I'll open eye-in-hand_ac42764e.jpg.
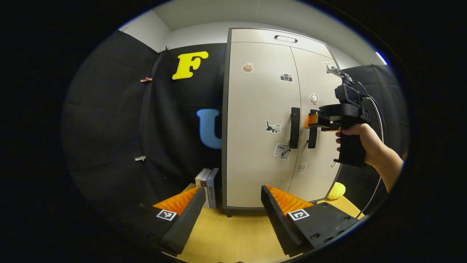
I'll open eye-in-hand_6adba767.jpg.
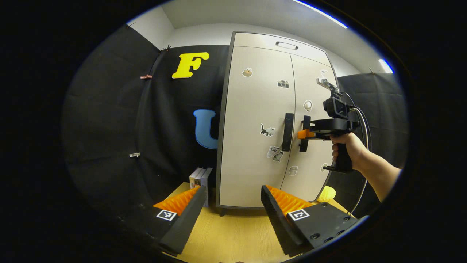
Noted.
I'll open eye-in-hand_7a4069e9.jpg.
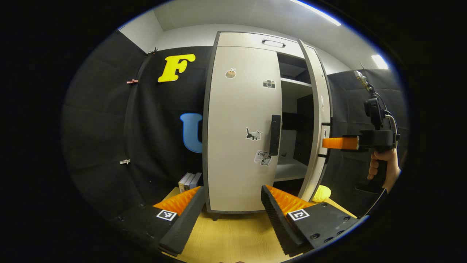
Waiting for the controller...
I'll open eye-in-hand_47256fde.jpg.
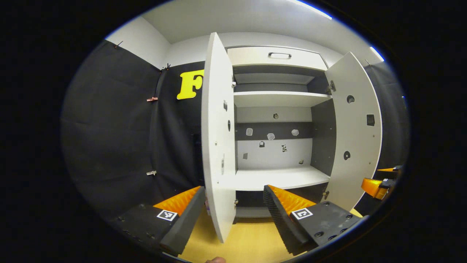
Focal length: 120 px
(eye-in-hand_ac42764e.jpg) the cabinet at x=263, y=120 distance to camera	36.9 centimetres
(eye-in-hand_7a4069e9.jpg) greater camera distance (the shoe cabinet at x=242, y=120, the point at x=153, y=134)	the point at x=153, y=134
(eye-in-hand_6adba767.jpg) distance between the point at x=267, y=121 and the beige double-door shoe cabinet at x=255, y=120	4.3 centimetres
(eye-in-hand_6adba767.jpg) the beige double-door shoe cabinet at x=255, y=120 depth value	39.4 centimetres
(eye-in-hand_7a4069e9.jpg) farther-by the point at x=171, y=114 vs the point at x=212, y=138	37.3 centimetres
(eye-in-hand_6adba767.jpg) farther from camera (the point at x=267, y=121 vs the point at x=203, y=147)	the point at x=203, y=147
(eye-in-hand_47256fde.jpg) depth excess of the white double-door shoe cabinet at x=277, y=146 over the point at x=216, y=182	47.6 centimetres
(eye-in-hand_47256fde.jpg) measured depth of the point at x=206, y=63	20.8 centimetres
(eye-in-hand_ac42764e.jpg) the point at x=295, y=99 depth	34.8 centimetres
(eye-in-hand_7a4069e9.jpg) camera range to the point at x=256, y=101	37.5 centimetres
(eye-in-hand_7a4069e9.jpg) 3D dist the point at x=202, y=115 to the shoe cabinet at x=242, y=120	46.4 centimetres
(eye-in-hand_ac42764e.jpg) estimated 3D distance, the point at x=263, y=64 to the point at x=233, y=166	44.0 centimetres
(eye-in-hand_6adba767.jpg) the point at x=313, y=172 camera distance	39.3 centimetres
